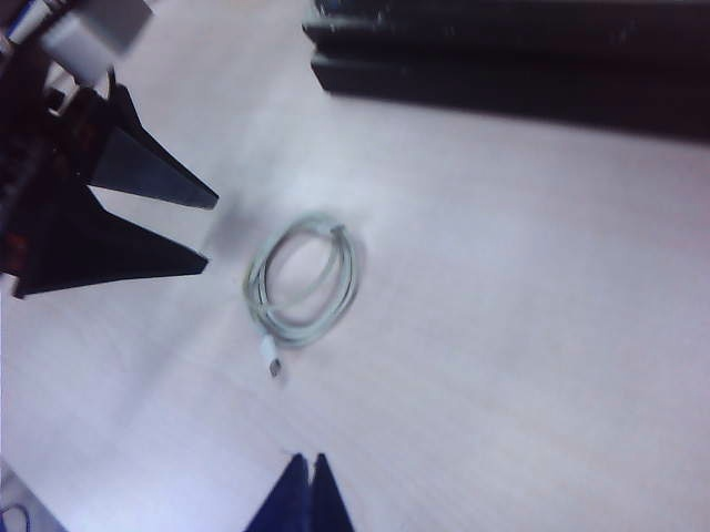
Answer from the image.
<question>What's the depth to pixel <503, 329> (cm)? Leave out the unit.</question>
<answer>23.6</answer>
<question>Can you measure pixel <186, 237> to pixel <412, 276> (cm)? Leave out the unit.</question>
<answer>17.7</answer>
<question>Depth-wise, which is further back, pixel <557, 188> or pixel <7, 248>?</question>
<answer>pixel <557, 188></answer>
